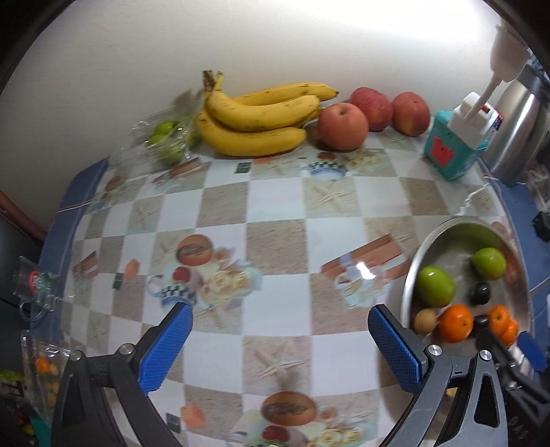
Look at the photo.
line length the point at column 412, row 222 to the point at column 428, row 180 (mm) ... 90
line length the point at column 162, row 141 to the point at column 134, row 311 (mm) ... 258
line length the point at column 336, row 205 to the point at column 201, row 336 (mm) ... 208
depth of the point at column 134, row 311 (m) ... 0.21
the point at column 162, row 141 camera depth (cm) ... 28
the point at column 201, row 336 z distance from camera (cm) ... 19
